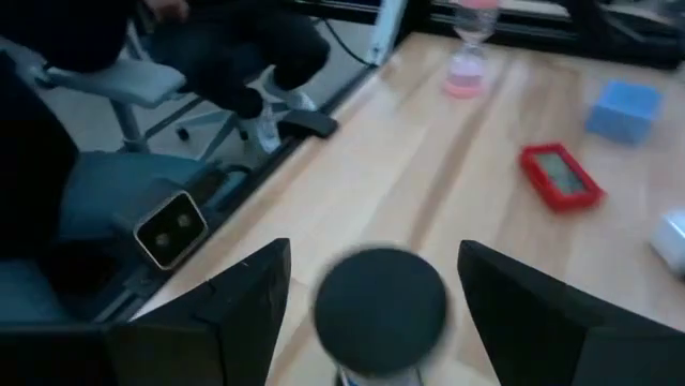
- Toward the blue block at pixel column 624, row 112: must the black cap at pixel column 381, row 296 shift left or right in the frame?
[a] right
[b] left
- [a]
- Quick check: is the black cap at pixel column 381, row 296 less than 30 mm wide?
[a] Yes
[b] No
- [b]
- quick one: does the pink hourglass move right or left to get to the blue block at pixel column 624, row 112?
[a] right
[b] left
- [a]
